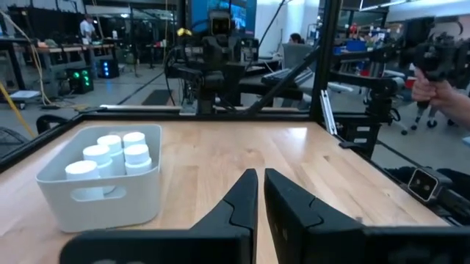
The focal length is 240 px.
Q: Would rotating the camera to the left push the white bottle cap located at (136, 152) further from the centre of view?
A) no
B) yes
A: A
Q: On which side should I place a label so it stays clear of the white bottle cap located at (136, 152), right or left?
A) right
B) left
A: A
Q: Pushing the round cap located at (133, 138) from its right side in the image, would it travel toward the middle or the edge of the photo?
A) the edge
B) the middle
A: A
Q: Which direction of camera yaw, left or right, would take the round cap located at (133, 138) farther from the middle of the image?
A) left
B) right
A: B
